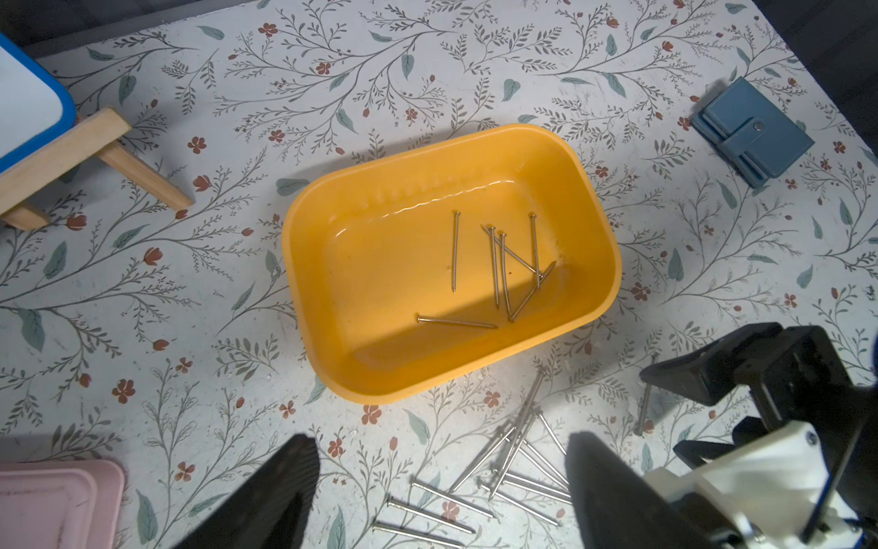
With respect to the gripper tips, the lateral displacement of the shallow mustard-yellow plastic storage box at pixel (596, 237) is 12.9 cm to the right.
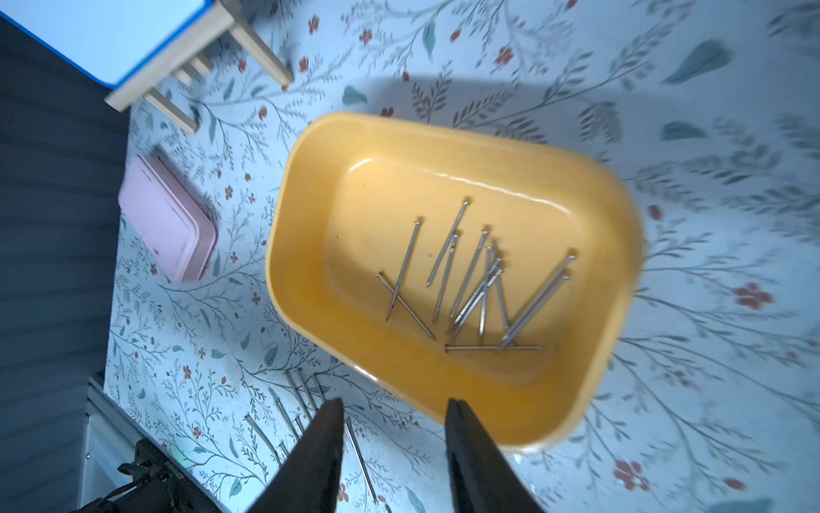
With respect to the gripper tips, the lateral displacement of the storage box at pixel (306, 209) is 8.3 cm to the left.
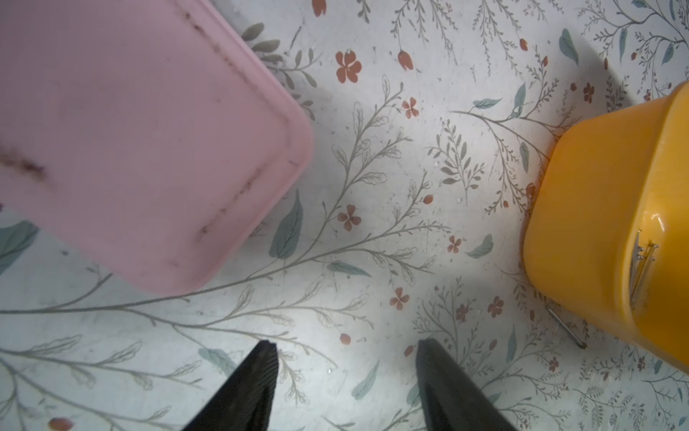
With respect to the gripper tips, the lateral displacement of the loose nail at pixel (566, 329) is 21.1 cm to the right.
